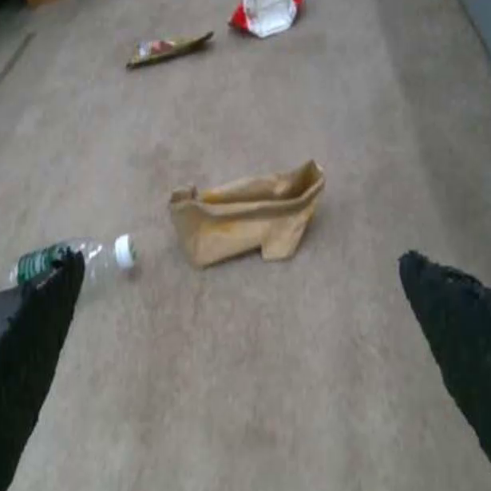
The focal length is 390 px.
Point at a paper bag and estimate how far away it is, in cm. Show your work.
Pixel: (249, 214)
Edge pixels: (177, 236), (316, 205)
Size in pixels = √((316 - 177)² + (236 - 205)²) = 142 px
Real size ≈ 17.1 cm
Distance = focal length · real size / size in pixels = 390 · 17.1 / 142 = 47.0 cm
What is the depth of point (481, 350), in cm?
9.0
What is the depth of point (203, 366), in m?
0.423
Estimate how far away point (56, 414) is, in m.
0.441
